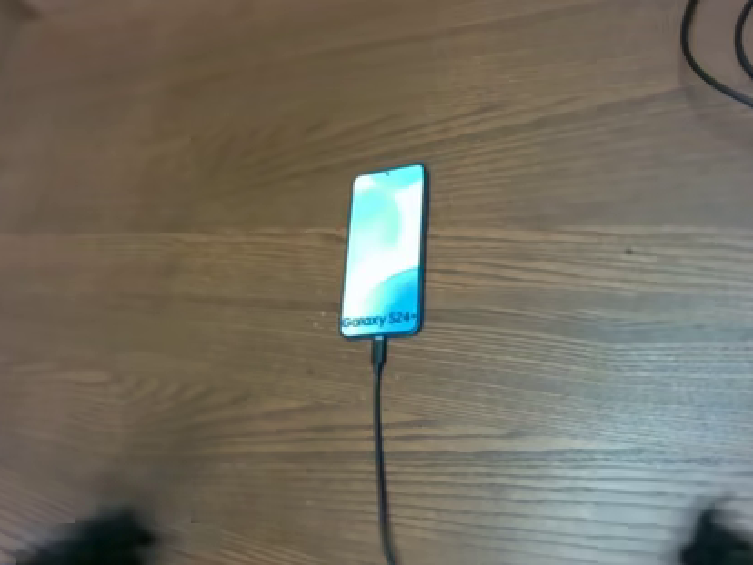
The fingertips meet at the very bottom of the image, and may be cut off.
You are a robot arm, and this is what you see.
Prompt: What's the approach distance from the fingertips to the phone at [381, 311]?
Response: Approx. 38.8 cm.

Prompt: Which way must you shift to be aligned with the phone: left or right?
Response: Left.

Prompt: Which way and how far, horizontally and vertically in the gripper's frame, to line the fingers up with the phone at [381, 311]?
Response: Left: 3.5 cm / down: 12.7 cm.

